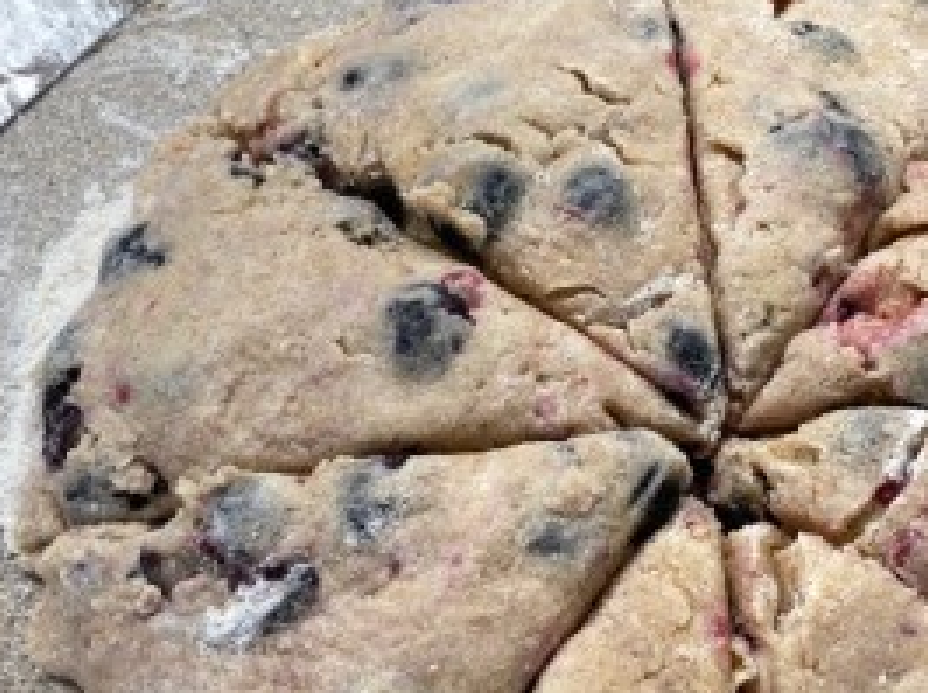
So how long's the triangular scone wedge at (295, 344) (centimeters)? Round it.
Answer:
9 centimeters
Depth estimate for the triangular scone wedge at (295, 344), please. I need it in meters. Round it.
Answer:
0.42 meters
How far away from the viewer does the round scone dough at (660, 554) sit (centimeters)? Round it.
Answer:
40 centimeters
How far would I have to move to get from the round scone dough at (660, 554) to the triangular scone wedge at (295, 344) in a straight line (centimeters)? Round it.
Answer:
6 centimeters
